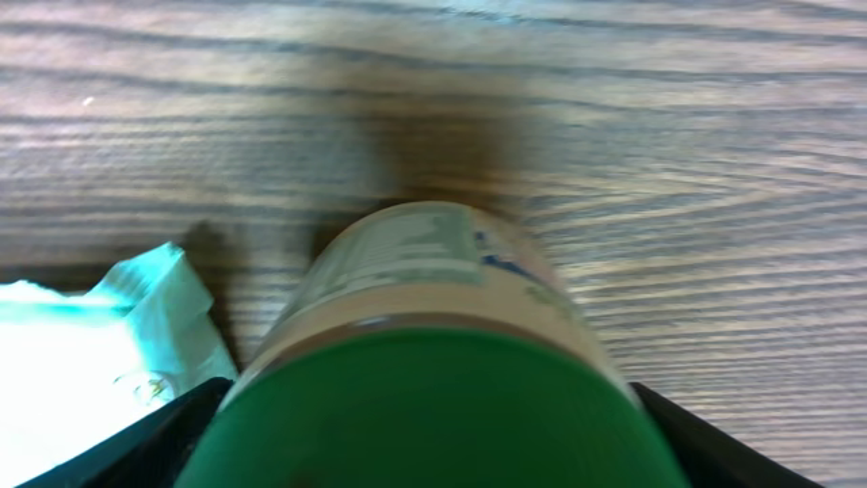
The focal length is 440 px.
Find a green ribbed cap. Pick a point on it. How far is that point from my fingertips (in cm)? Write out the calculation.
Where the fingertips would meet: at (428, 403), depth ~ 9.5 cm
Green ribbed cap: at (416, 407), depth ~ 5.3 cm
Forward = object depth - fingertip depth = 5.3 - 9.5 = -4.2 cm
Right of the fingertips ~ -0.1 cm
Down from the fingertips ~ -1.5 cm
Total distance = sqrt(forward**2 + right**2 + down**2) = sqrt((-4.2)**2 + (-0.1)**2 + (-1.5)**2) = 4.5 cm
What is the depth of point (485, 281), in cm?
7.4
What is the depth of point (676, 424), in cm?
7.3
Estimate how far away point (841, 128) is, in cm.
10.2
